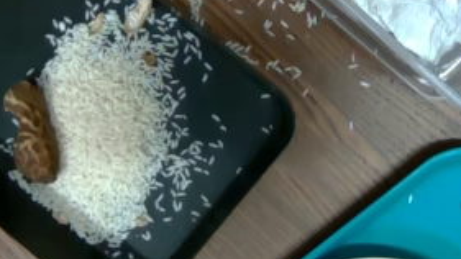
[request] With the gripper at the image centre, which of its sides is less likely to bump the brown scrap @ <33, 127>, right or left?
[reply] Right
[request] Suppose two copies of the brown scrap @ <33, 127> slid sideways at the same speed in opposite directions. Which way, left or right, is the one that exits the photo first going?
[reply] Left
